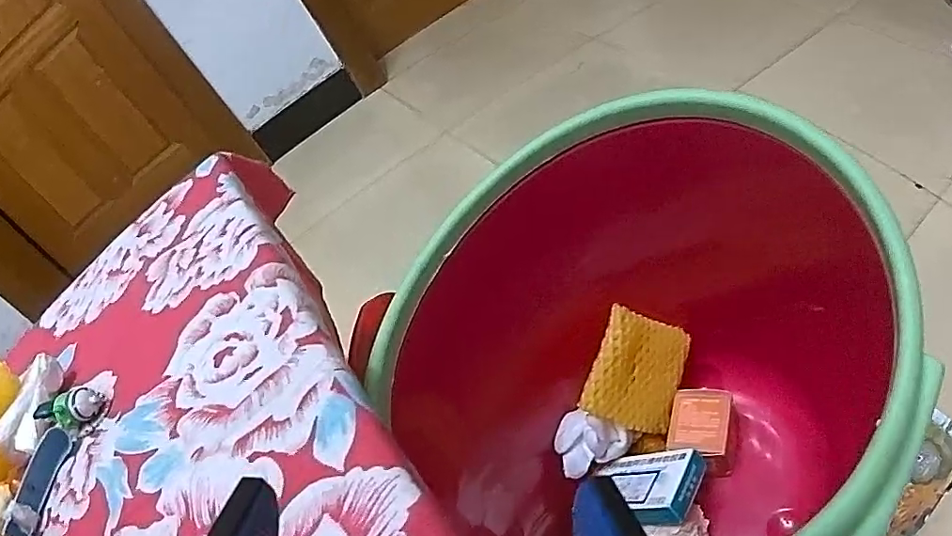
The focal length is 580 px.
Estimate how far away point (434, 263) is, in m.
0.302
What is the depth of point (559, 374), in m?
0.386
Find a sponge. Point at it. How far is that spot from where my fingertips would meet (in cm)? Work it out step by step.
Where the fingertips would meet: at (428, 499), depth ≈ 12.9 cm
Sponge: at (643, 354), depth ≈ 37.7 cm
Ahead = object depth − fingertip depth = 37.7 − 12.9 = 24.8 cm
Right of the fingertips ≈ 15.0 cm
Down from the fingertips ≈ -2.7 cm
Distance = √(ahead² + right² + down²) = √(24.8² + 15.0² + (-2.7)²) = 29.1 cm
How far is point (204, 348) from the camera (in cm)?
27.8
